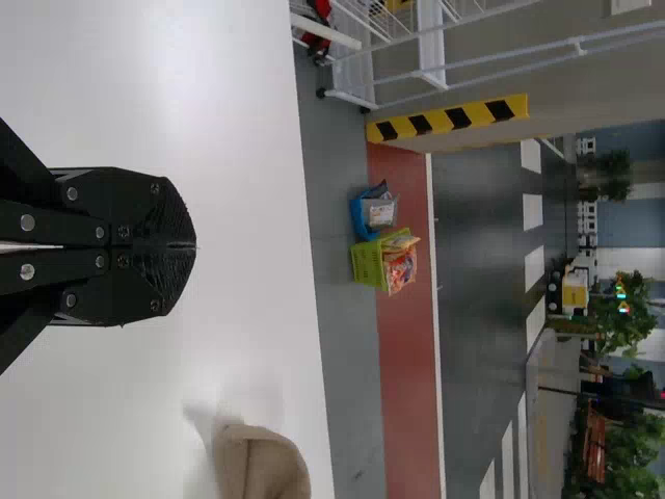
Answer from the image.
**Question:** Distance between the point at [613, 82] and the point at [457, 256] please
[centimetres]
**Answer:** Looks like 202.1 centimetres.

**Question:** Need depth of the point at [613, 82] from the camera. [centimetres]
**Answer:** About 156.1 centimetres from the camera.

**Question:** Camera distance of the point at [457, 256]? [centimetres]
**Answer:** Maybe 344.8 centimetres.

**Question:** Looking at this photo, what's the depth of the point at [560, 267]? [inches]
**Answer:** The depth is 369.7 inches.

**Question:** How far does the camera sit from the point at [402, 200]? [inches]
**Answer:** 100.8 inches or so.

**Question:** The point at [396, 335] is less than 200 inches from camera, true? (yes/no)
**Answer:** yes

